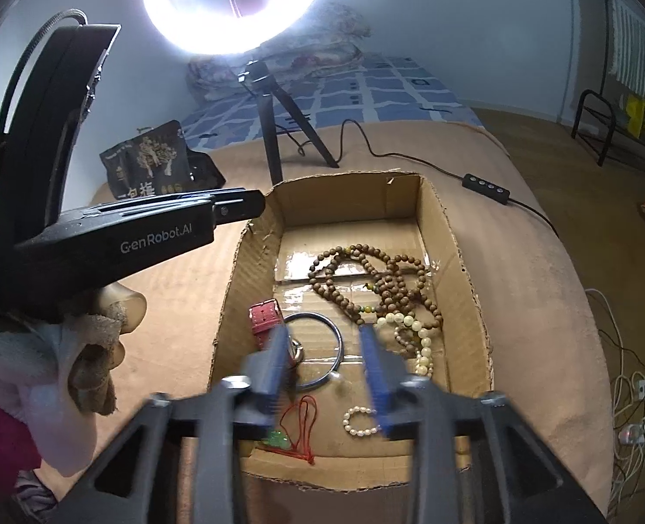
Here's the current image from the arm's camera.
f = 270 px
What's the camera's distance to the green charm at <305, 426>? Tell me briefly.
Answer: Around 178 mm.
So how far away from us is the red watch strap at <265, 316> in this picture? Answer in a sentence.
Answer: That's 181 mm.
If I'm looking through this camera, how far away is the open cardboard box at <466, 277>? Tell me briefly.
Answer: 170 mm or so.
